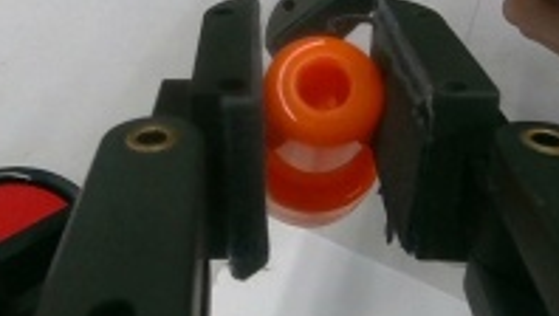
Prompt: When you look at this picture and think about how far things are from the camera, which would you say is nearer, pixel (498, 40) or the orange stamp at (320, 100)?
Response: the orange stamp at (320, 100)

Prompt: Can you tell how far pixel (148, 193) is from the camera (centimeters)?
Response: 6.9 cm

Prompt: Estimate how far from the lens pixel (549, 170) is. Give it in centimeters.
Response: 7.3 cm

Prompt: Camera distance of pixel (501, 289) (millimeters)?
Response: 82 mm

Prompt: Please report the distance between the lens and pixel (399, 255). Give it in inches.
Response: 9.1 in

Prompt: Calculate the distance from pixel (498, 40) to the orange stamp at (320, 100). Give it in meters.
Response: 0.218 m

